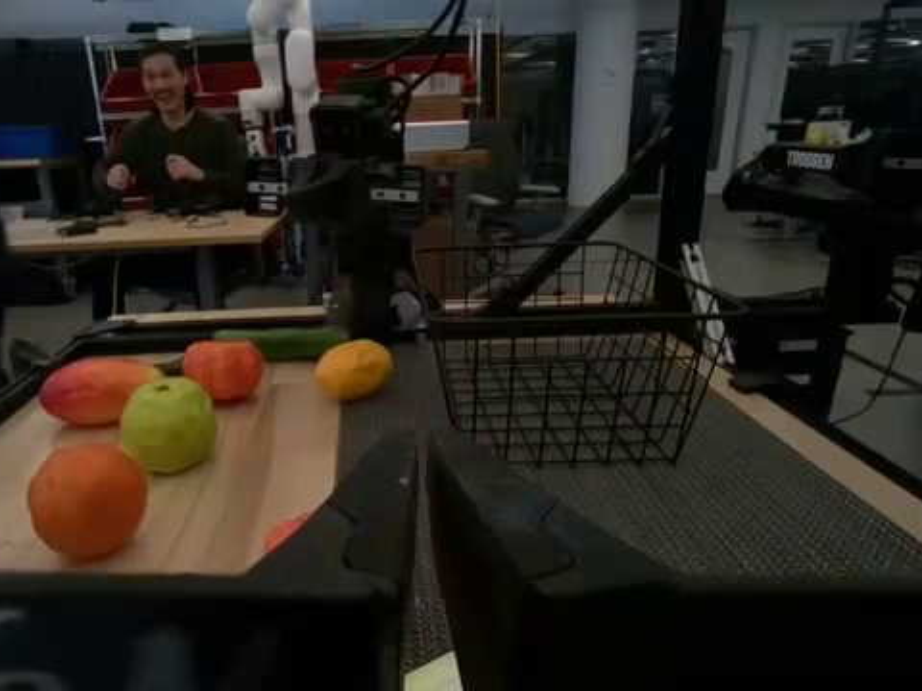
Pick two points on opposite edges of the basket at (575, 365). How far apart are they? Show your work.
Actual span ≈ 31.3 cm
Edge pixels: (436, 355), (722, 350)
Span in pixels = √((722 − 436)² + (355 − 350)²) = 286 px
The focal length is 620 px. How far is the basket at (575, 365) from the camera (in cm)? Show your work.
Distance = focal length × actual span / span in pixels = 620 × 31.3 / 286 = 67.9 cm
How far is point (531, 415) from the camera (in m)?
0.553
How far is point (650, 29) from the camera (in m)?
4.887
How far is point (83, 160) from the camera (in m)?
3.993
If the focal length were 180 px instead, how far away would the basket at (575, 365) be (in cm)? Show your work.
Distance = focal length × actual span / span in pixels = 180 × 31.3 / 286 = 19.7 cm
